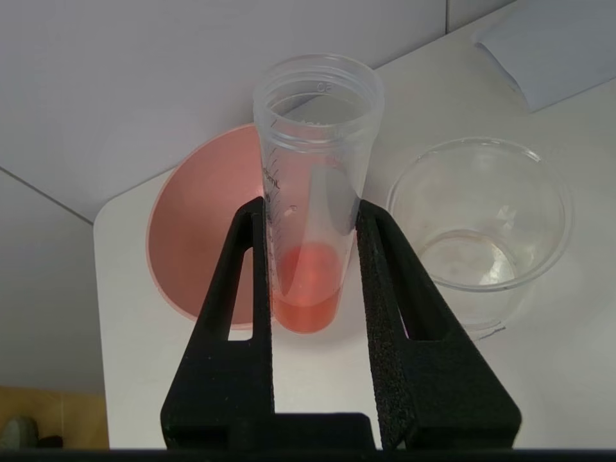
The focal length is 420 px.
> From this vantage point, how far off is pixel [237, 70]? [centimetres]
34.0
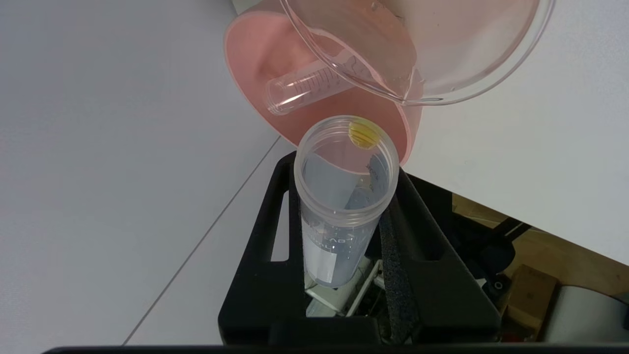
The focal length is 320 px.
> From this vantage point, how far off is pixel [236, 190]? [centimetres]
41.9
